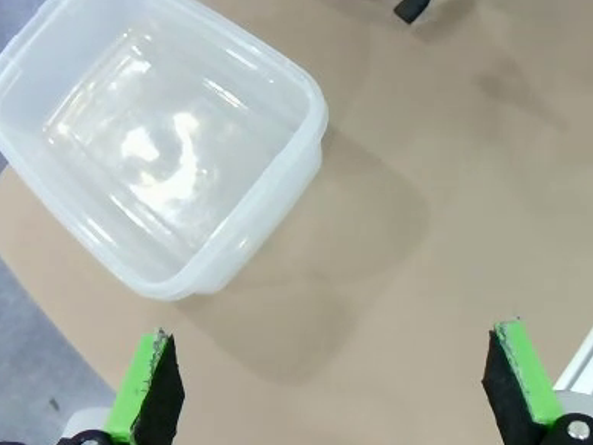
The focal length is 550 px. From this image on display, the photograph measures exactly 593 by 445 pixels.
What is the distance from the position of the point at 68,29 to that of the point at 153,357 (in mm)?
509

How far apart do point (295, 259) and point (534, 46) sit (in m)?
0.315

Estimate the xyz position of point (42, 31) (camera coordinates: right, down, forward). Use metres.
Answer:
(-0.264, -0.192, 0.507)

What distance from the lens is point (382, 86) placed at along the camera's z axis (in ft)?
1.706

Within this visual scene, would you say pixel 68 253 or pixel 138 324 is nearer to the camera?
pixel 138 324

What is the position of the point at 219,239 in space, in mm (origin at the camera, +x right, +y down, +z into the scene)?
(-55, 12, 393)

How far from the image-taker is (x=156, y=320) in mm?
502

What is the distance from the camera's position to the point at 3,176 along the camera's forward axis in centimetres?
59.2

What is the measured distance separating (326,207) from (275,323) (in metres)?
0.113

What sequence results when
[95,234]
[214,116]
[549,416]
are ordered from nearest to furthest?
[549,416]
[95,234]
[214,116]

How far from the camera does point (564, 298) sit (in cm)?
42.9

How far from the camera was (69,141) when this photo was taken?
576mm

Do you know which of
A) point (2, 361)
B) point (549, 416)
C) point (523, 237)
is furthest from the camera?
point (2, 361)

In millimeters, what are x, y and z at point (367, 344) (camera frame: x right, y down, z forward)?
(59, 103, 456)

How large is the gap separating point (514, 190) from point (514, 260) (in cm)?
6.4

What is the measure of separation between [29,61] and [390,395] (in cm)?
47.8

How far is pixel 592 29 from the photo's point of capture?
1.609ft

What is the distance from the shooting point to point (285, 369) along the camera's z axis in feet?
1.526

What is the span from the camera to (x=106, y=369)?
1.639 ft

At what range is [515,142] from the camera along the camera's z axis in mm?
476

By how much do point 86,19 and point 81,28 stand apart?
0.039ft

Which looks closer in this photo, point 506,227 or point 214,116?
point 506,227
